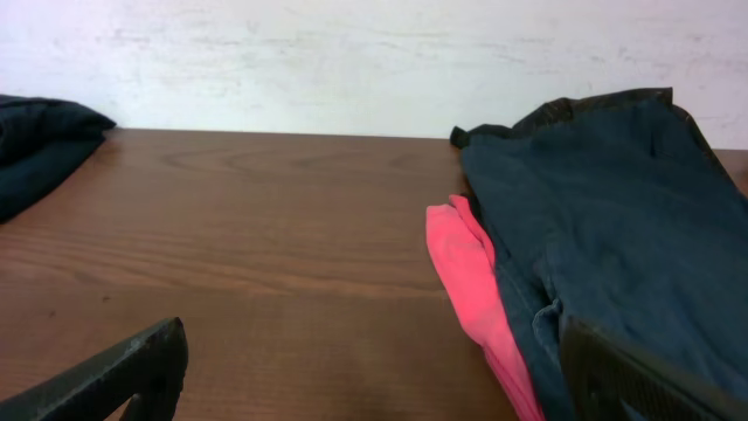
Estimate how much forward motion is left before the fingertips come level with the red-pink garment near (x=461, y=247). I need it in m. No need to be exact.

0.25 m

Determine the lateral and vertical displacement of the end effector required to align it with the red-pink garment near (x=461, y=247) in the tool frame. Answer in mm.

right: 86 mm / down: 116 mm

